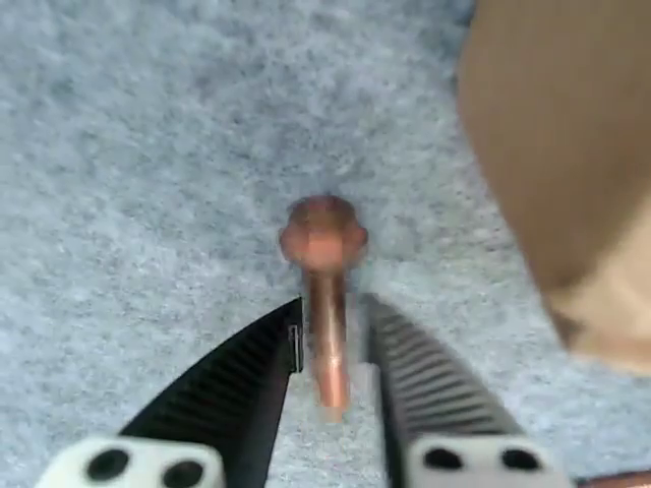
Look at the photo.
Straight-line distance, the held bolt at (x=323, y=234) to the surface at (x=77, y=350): 9.8 cm.
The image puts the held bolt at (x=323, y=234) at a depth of 9.7 cm.
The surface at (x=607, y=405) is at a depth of 14.1 cm.
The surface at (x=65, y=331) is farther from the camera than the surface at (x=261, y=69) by 5.1 cm.
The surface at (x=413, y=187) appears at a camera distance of 10.2 cm.
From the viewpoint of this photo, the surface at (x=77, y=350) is 14.5 cm away.
